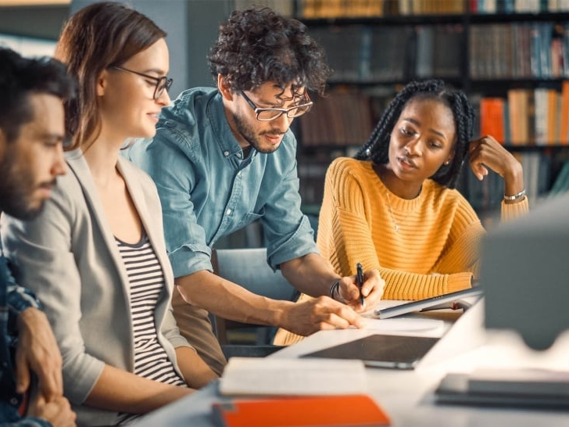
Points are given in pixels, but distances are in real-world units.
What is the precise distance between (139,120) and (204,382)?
1.83 feet

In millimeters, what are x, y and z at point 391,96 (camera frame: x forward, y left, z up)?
(4557, -561, 610)

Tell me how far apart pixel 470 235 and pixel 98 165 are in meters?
1.31

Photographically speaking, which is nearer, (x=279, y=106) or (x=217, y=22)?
(x=279, y=106)

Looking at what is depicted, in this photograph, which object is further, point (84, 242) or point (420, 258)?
point (420, 258)

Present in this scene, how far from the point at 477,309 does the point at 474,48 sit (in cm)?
293

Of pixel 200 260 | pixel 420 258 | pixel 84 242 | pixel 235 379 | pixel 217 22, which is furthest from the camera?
pixel 217 22

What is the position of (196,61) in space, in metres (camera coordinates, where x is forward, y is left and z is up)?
(3.98, 0.40, 0.70)

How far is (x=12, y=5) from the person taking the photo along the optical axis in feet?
24.9

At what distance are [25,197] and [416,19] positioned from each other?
3.53m

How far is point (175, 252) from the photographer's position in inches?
78.8

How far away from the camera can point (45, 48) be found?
25.8 feet

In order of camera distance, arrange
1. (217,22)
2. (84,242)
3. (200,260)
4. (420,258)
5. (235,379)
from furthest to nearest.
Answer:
(217,22) > (420,258) > (200,260) > (84,242) > (235,379)

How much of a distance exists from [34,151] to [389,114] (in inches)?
63.7

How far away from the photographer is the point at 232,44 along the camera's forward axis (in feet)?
7.34

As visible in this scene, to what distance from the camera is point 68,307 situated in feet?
4.90

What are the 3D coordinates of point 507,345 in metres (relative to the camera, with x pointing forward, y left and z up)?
(1.60, -0.41, -0.24)

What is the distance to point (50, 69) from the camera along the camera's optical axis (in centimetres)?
134

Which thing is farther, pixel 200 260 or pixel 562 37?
pixel 562 37

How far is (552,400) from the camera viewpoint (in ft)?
3.74

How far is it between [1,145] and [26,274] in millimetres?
301

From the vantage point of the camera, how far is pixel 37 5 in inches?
304

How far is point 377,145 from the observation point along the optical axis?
2740 mm
